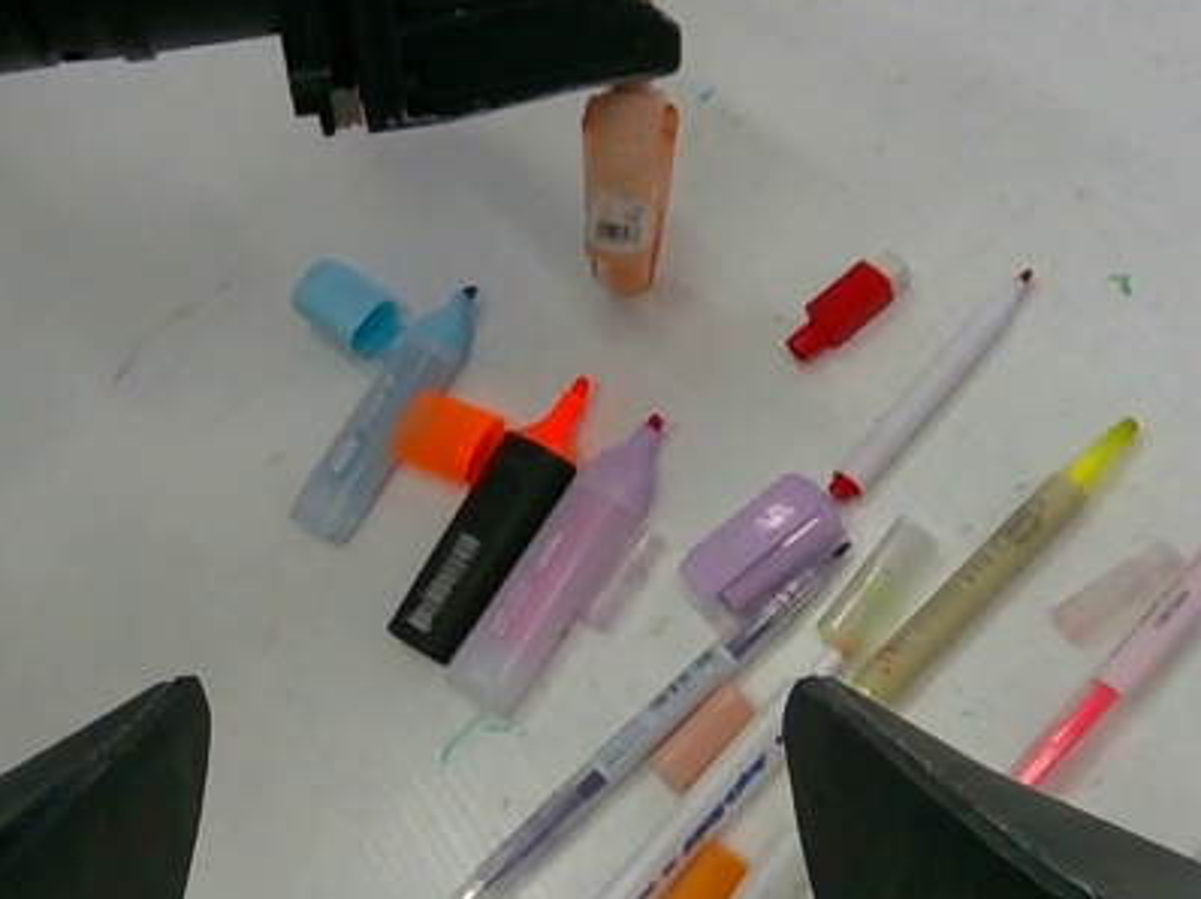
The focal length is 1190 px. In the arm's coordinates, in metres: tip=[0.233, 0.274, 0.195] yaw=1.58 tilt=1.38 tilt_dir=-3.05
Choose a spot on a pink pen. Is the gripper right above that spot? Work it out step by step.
Pink pen: at (583, 541)
Going straight down, the gripper lands at: (768, 893)
Offset right in the picture ≈ -0.042 m
Offset up in the picture ≈ 0.101 m
Picture right, in the arm's axes = (cos(yaw), sin(yaw)) = (cos(1.58), sin(1.58)) = (-0.009, 1.000)
Picture up, in the arm's axes = (-sin(yaw), cos(yaw)) = (-1.000, -0.009)
Move = offset right × picture right + offset up × picture up = -0.042 × (-0.009, 1.000) + 0.101 × (-1.000, -0.009) = (-0.101, -0.043) m
New position = tip + move = (0.233, 0.274) + (-0.101, -0.043) = (0.132, 0.231) m
Distance to move = √((-0.101)² + (-0.043)²) = 0.110 m
Lined up (within 0.02 m)? 0.110 ≥ 0.02, so no
